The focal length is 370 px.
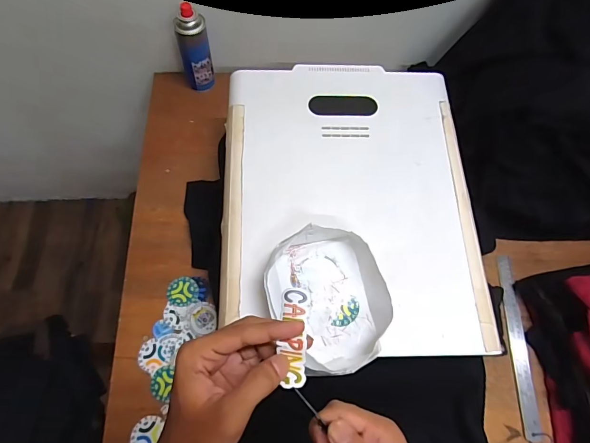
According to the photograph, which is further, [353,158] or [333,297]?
[353,158]

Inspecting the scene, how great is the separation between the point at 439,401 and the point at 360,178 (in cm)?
39.7

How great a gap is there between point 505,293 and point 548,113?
0.338 metres

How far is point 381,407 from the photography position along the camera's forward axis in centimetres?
65.7

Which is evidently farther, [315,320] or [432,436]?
[432,436]

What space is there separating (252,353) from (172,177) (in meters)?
0.575

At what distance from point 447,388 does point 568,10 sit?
632 millimetres

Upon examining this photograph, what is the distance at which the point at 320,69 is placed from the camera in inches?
27.95

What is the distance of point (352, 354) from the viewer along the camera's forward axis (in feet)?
1.698

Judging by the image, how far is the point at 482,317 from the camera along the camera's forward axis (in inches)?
21.78

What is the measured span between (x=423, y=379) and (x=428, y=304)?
17.7 cm

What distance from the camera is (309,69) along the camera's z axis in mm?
710

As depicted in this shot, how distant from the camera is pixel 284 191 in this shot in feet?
1.985

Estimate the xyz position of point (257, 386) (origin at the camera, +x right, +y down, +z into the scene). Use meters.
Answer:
(-0.026, 0.116, 0.262)

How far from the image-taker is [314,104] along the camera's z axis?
0.674 metres

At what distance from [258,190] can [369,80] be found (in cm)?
30.6

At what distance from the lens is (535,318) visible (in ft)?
2.332

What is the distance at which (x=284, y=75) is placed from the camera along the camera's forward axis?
27.17 inches

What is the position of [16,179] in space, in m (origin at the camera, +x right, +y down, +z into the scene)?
(-1.229, -0.183, 1.606)

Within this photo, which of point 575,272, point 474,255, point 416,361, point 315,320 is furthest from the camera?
point 575,272

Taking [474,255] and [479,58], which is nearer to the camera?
[474,255]

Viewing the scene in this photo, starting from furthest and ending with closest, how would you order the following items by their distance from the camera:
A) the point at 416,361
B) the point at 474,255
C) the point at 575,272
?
the point at 575,272 > the point at 416,361 > the point at 474,255

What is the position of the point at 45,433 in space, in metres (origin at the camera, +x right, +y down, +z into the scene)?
(-0.499, 0.422, 0.730)
